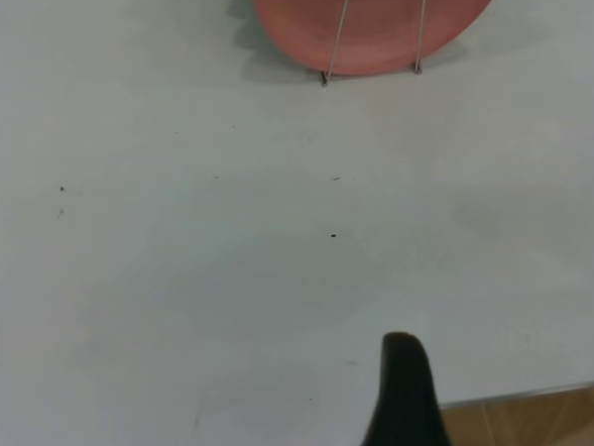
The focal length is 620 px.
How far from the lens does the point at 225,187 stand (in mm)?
491

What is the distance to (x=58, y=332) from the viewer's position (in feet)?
1.424

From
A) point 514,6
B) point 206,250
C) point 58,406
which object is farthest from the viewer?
point 514,6

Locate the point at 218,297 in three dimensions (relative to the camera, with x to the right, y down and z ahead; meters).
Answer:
(-0.057, 0.054, 0.447)

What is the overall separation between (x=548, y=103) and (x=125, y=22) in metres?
0.381

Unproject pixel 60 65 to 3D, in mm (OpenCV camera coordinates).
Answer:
(-205, -137, 548)

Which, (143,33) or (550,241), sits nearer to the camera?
(550,241)

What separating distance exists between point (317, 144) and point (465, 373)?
0.215 meters

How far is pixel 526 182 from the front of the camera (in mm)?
495

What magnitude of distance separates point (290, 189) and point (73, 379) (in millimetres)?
209

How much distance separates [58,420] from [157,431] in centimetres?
6.5

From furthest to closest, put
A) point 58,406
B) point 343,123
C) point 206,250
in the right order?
1. point 343,123
2. point 206,250
3. point 58,406

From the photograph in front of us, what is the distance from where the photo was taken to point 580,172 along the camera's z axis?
50.0 cm

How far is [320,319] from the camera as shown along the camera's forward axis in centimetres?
43.9

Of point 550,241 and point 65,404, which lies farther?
point 550,241

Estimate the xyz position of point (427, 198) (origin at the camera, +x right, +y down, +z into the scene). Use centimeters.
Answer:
(10.3, -2.0, 48.7)

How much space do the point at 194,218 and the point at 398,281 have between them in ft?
0.534

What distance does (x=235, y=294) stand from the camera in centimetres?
44.8

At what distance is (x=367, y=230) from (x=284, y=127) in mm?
116

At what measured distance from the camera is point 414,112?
52.8cm

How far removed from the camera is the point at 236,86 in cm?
53.9

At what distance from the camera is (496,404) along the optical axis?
44.2 cm

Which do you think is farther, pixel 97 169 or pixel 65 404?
pixel 97 169
